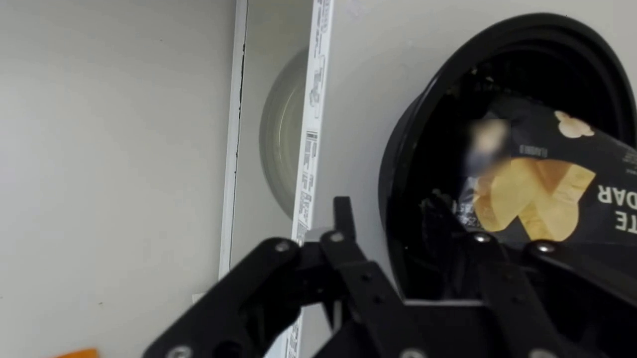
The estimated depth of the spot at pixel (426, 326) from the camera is 8.7 centimetres.
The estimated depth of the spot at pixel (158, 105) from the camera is 44.4 centimetres.
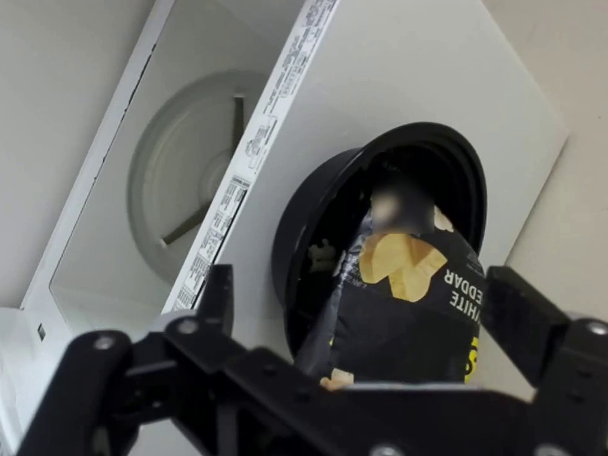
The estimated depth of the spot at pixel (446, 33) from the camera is 33.8 centimetres.
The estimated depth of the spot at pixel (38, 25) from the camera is 43.6 centimetres.
